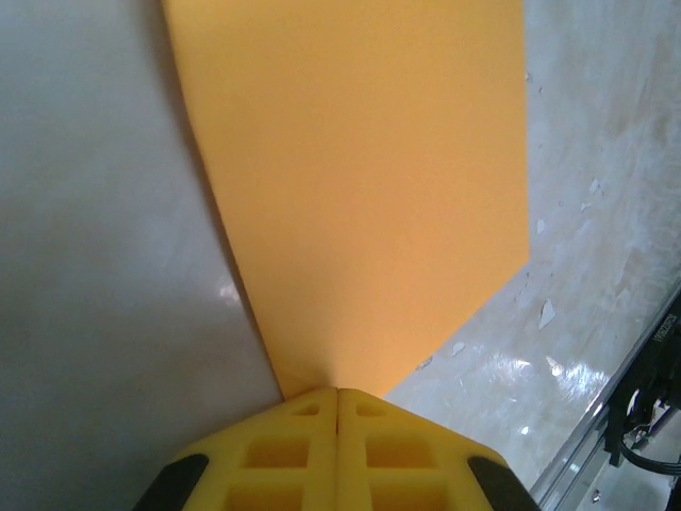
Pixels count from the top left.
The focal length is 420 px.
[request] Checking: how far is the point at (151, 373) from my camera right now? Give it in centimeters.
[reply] 6.5cm or so.
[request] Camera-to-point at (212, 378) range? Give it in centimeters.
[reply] 7.3cm.
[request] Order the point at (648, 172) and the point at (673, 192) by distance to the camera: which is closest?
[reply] Going with the point at (648, 172).
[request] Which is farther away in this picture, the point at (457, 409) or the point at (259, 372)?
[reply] The point at (457, 409) is more distant.
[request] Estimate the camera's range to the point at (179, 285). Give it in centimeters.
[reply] The camera is 6.5cm from the point at (179, 285).
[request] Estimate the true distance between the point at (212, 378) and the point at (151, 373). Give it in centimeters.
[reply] Just about 1.1cm.
